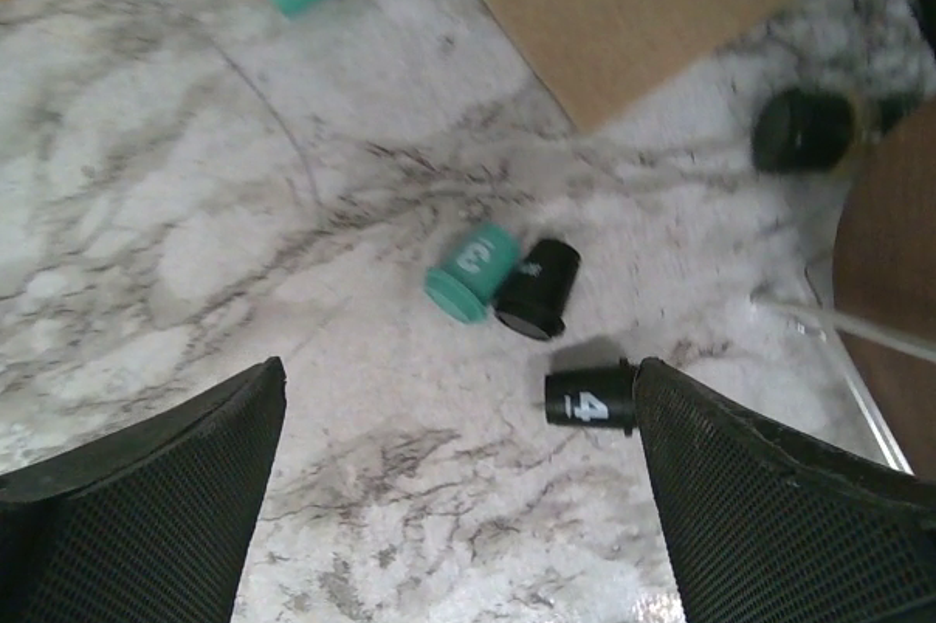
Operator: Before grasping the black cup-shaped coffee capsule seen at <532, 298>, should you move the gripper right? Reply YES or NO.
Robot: YES.
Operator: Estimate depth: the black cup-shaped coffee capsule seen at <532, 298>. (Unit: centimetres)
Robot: 28 centimeters.
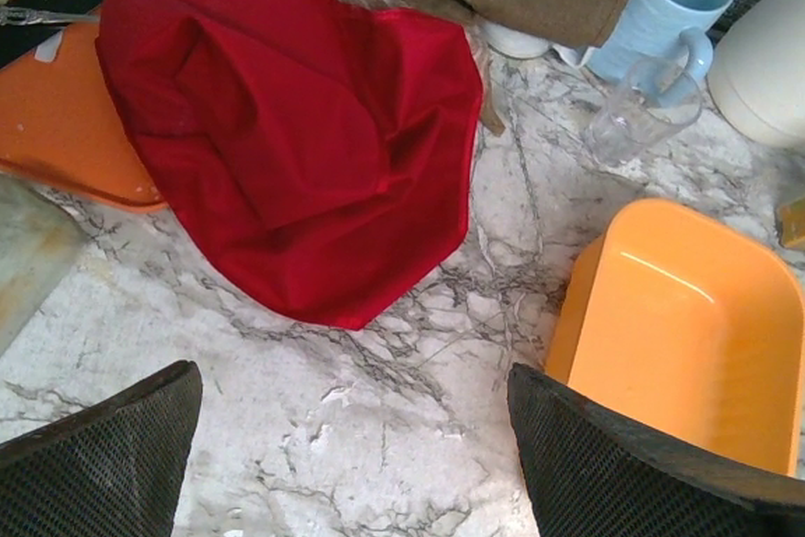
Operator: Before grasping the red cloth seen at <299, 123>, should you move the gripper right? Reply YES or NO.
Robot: NO.
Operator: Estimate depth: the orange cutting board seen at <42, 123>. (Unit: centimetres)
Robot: 38 centimeters.
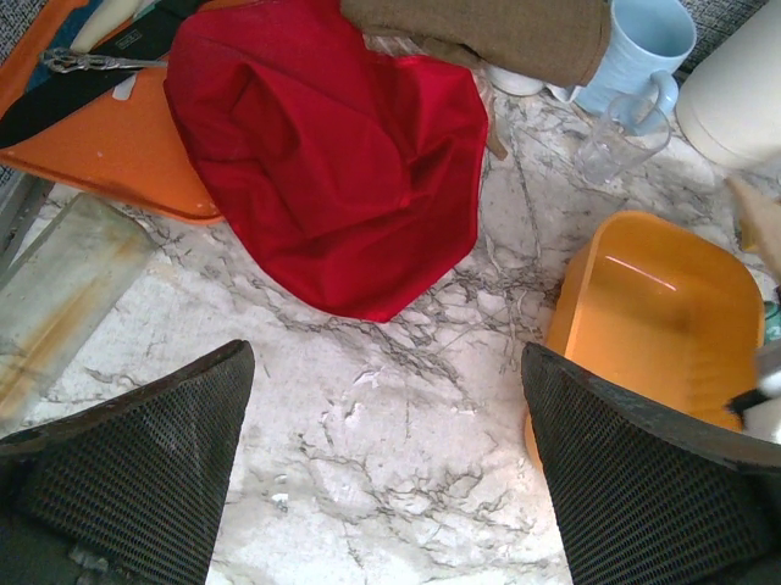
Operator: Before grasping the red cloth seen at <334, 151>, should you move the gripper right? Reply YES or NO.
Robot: NO.
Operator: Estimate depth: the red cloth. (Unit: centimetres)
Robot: 36 centimeters.
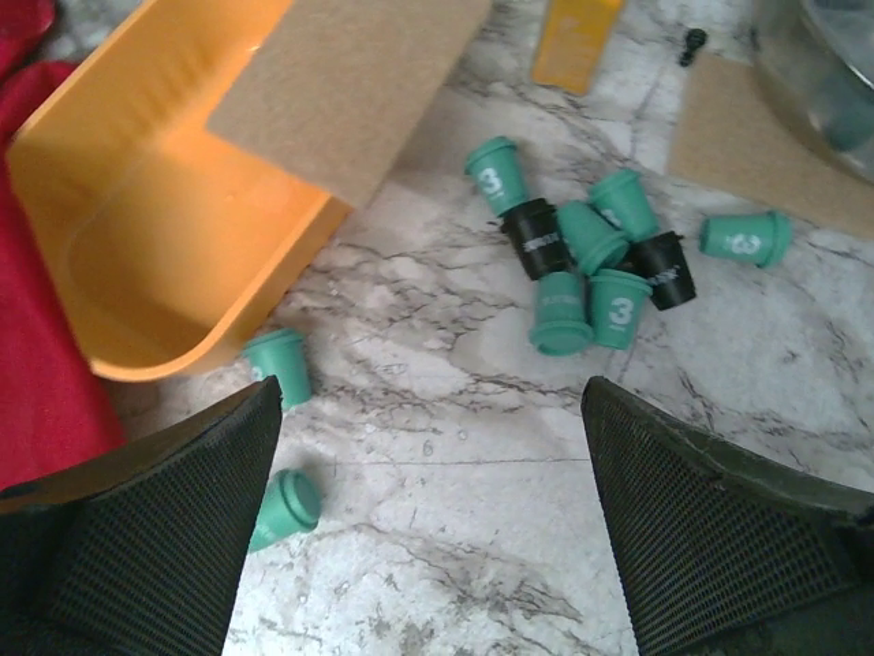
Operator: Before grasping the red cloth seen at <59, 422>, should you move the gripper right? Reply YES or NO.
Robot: NO.
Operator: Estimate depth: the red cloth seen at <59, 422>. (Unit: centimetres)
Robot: 25 centimeters.
